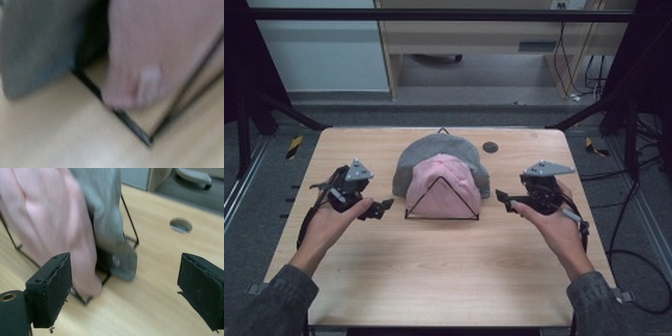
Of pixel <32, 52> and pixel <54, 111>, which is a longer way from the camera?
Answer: pixel <54, 111>
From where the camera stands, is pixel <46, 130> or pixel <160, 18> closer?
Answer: pixel <160, 18>
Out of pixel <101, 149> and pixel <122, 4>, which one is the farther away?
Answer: pixel <101, 149>
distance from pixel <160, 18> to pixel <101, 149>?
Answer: 9.0cm
